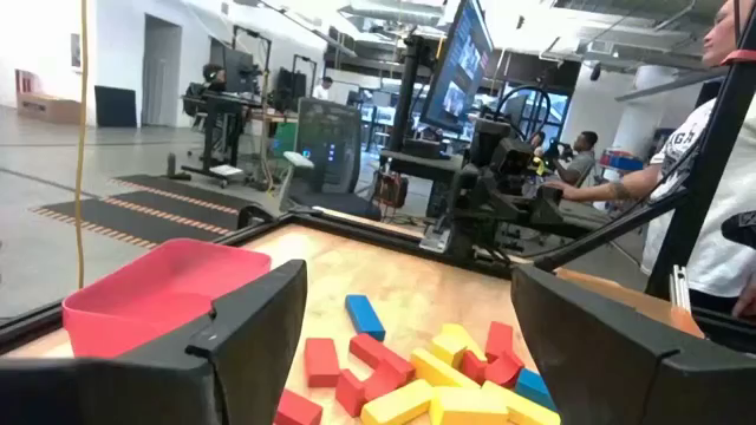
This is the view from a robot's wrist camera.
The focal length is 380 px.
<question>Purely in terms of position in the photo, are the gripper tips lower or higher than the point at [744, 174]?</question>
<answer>Lower</answer>
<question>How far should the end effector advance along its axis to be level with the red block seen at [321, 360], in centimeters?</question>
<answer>21.5 cm</answer>
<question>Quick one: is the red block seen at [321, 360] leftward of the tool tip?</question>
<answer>Yes</answer>
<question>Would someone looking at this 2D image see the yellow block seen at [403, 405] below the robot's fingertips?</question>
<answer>Yes</answer>
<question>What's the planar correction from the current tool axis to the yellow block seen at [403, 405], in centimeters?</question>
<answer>Right by 0.9 cm, down by 22.1 cm</answer>
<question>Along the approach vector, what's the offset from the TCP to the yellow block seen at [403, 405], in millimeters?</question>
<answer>167 mm</answer>
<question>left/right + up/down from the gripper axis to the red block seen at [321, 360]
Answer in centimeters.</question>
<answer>Left by 7.1 cm, down by 21.3 cm</answer>
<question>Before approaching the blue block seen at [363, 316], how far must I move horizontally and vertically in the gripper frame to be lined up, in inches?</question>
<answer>Left by 1.3 in, down by 8.9 in</answer>
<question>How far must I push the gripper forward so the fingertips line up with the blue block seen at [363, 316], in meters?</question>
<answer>0.311 m</answer>
